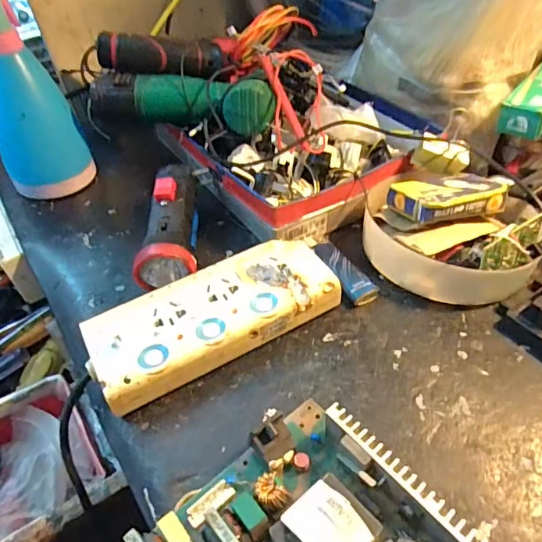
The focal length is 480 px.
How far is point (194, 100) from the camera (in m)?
0.43
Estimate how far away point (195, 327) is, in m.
0.32
